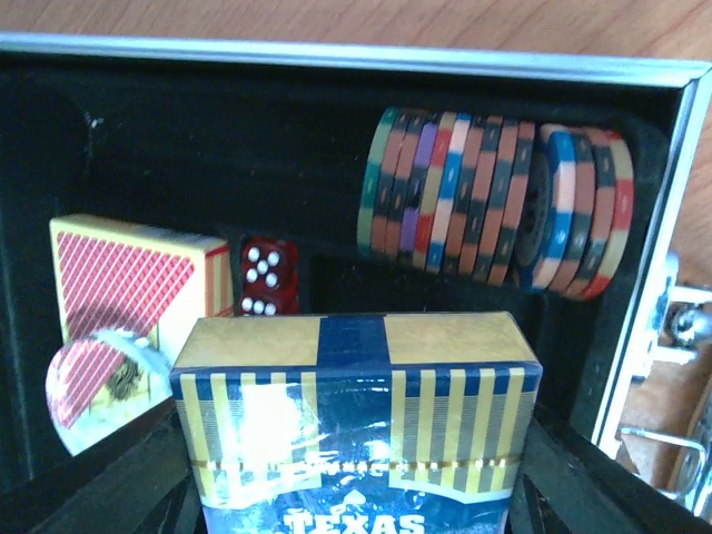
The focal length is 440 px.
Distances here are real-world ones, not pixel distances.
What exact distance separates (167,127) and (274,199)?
4.8 cm

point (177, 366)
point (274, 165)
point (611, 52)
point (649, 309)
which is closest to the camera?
point (177, 366)

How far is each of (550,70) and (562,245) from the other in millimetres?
39

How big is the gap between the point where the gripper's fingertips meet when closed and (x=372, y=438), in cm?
2.0

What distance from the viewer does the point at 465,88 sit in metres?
0.104

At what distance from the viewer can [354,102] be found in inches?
4.47

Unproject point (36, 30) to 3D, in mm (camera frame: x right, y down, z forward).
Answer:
(-127, -93, 171)

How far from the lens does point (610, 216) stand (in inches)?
3.40

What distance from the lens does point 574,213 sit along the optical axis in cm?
8.7

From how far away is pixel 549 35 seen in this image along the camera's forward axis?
120mm

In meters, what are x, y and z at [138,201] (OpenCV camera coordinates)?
(-0.079, -0.023, 0.157)

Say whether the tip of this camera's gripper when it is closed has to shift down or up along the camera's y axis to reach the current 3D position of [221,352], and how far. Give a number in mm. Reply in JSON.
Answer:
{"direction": "up", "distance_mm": 17}

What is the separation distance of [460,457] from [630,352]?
0.051 metres

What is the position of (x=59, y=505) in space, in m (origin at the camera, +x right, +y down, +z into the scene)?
(-0.034, 0.028, 0.049)

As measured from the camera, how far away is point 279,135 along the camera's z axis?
5.52 inches

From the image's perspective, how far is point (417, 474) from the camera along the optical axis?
0.262ft

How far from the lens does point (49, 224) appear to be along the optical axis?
6.24 inches

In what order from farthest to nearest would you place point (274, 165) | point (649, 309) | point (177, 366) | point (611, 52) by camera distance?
point (274, 165) → point (611, 52) → point (649, 309) → point (177, 366)

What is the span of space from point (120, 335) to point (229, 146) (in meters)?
0.076

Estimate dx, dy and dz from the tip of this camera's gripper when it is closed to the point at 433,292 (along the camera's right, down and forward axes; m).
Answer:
(0.024, -0.024, 0.045)

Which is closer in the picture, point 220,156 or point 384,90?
point 384,90

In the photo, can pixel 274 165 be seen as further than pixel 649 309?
Yes

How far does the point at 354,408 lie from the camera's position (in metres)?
0.073

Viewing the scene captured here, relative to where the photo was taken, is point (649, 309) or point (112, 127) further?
point (112, 127)

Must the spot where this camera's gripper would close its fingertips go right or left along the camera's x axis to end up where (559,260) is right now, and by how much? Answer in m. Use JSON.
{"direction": "right", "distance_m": 0.042}

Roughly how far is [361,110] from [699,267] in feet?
0.344

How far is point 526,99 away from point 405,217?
0.133 ft
